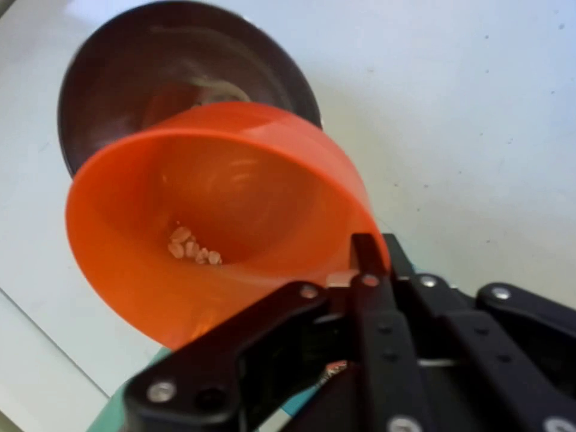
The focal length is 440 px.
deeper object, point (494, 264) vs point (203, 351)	Point (494, 264).
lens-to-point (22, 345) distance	13 in.
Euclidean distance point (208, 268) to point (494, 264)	7 in.
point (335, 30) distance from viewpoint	9 in.
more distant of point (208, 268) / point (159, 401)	Point (208, 268).
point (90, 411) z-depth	13 in.
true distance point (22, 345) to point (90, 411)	3 in.
